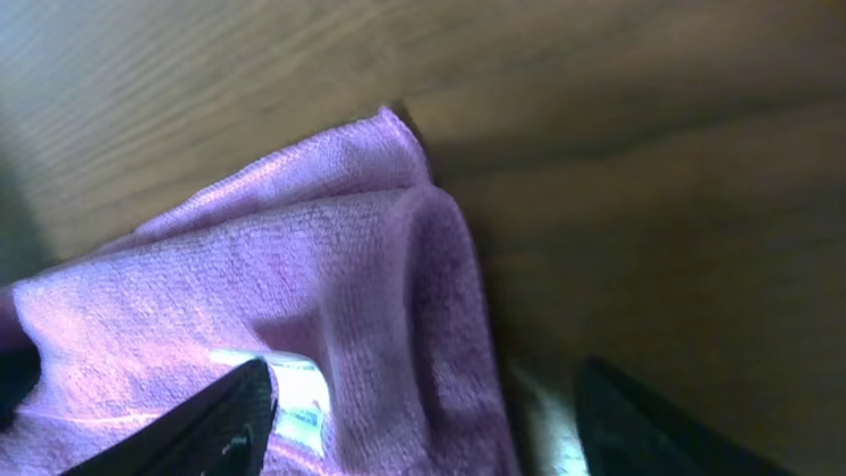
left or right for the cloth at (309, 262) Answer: Left
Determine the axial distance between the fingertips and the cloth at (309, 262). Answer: About 28 mm
